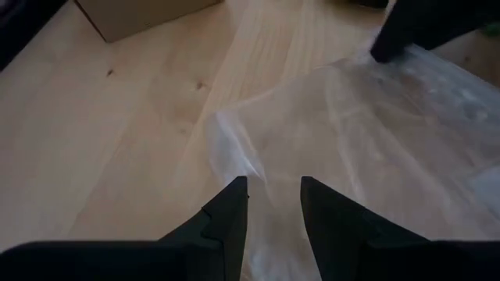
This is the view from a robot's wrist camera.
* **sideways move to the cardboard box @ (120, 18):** 11 cm left
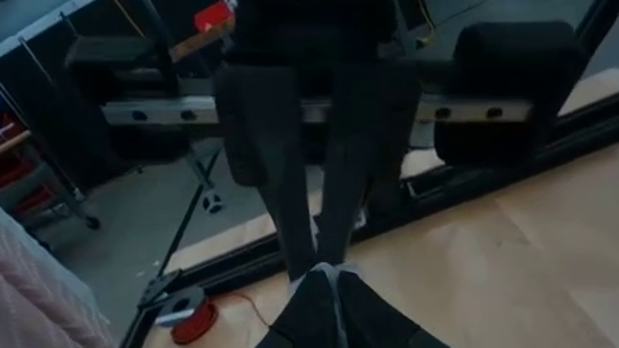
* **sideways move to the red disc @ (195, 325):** 13 cm left
